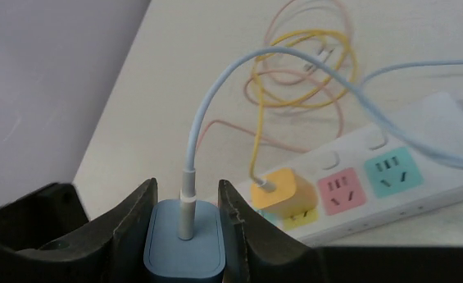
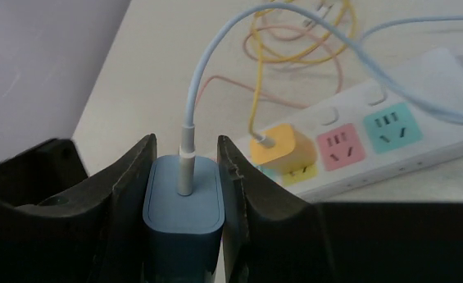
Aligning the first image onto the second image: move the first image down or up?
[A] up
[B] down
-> A
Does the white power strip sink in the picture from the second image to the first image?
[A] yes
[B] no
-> A
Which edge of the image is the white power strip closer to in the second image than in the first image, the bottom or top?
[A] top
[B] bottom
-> A
